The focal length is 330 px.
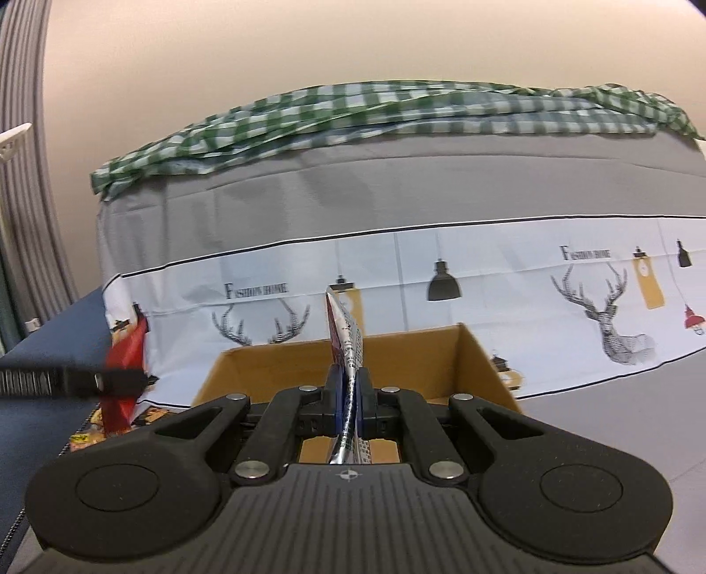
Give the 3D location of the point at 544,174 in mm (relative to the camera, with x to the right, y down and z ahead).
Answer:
(368, -231, 512)

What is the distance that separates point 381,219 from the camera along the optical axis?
0.538m

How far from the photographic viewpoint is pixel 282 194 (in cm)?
54.5

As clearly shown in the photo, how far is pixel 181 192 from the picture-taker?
21.65 inches

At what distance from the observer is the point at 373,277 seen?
1.779 ft

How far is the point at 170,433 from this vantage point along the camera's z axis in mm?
69

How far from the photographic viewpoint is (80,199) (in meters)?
0.713

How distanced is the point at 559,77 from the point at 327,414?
956mm

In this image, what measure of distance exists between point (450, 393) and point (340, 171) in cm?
39.1

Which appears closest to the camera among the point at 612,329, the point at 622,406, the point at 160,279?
the point at 622,406

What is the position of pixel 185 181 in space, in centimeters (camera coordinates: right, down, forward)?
(-31.1, -22.0, 54.6)

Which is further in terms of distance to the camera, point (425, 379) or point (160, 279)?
point (160, 279)

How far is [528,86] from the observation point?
0.605 meters

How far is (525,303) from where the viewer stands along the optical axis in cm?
50.1

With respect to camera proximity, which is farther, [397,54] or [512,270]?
[397,54]

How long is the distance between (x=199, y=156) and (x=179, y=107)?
28.4 cm

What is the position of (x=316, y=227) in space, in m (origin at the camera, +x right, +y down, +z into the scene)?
(-0.056, -0.118, 0.547)

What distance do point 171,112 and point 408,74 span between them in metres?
0.590

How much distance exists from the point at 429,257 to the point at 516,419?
1.569 feet

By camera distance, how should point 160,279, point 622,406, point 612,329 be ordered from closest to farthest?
1. point 622,406
2. point 612,329
3. point 160,279

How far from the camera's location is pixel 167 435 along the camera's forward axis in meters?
0.068

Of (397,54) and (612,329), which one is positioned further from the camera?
(397,54)

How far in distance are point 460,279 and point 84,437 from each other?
2.127 feet
